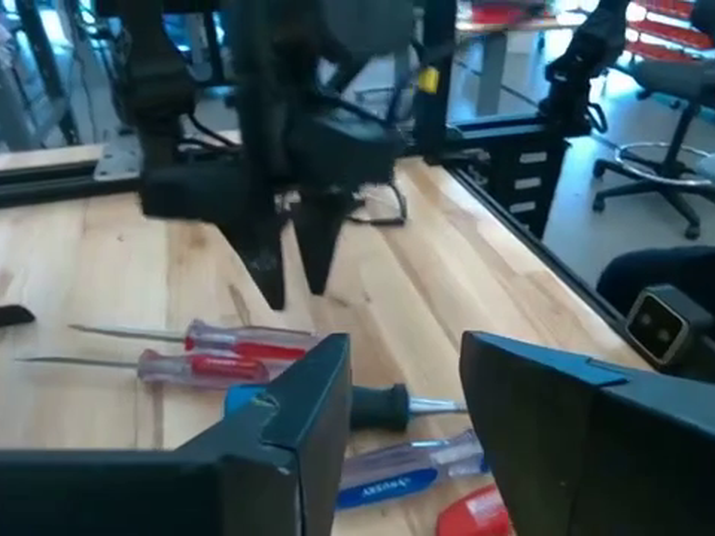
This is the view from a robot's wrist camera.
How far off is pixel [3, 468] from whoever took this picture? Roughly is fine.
roughly 4 centimeters
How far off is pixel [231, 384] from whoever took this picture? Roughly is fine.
roughly 35 centimeters
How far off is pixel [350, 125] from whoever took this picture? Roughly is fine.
roughly 29 centimeters
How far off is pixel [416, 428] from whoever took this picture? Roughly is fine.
roughly 33 centimeters
